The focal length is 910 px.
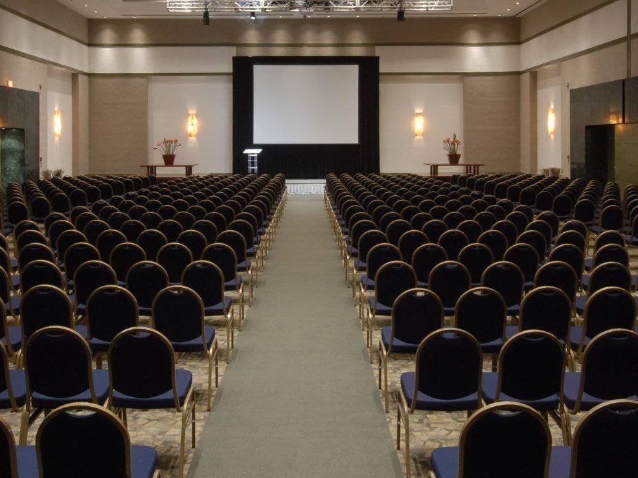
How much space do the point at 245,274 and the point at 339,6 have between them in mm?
15931

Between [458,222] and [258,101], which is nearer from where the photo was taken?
[458,222]

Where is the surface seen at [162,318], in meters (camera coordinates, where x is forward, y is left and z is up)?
(6.18, 1.06, -0.54)

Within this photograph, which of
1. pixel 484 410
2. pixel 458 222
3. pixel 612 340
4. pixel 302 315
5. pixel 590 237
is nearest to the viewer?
pixel 484 410

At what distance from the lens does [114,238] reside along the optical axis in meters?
9.13

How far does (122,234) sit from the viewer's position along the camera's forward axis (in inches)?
359

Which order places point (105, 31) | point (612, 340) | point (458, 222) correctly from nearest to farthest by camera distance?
point (612, 340)
point (458, 222)
point (105, 31)

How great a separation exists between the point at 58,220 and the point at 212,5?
16.0 metres

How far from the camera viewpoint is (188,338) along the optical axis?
6212 millimetres

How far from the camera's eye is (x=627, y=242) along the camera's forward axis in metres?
12.2

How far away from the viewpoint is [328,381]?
6559 mm

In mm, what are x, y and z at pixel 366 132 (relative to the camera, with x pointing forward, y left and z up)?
(32492, -1680, 3772)

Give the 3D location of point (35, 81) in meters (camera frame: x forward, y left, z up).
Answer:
(26.47, 8.22, 4.59)

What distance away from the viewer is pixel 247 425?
5.56 m

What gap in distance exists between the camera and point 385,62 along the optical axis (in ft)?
107

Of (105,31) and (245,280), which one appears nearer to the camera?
(245,280)

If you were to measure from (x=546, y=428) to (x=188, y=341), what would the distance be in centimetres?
331

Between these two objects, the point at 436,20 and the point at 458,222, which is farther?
the point at 436,20

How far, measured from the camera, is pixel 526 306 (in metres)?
5.87

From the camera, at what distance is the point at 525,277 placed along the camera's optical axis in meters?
8.56

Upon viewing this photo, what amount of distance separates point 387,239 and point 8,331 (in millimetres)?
5041

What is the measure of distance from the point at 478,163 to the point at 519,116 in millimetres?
2215

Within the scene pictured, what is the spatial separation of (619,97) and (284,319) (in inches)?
647
